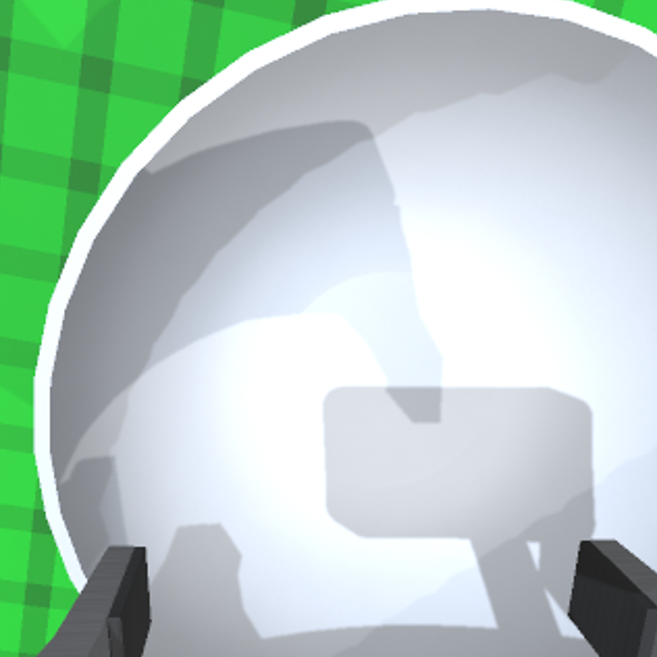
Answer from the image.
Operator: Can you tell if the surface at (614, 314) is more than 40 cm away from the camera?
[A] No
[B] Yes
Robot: A
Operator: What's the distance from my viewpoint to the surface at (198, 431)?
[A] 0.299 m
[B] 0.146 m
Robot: B
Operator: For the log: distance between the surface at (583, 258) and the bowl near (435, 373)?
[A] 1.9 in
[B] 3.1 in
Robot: A
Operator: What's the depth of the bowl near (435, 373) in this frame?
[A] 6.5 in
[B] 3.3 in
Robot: A
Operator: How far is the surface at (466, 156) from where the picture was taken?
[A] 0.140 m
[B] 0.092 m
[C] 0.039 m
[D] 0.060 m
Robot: A
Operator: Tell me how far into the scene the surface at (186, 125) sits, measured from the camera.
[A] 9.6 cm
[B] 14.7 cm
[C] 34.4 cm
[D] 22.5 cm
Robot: A
